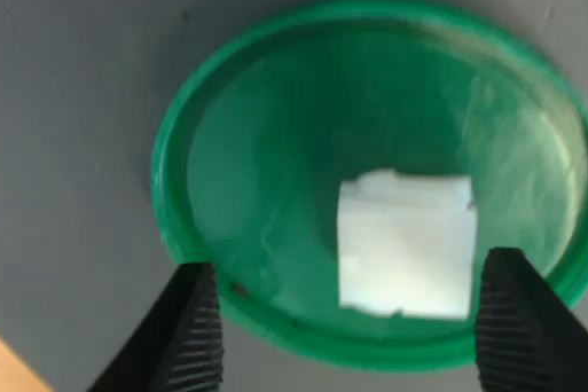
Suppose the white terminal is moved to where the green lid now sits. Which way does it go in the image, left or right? Left
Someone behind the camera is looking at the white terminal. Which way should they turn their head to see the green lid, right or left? Left
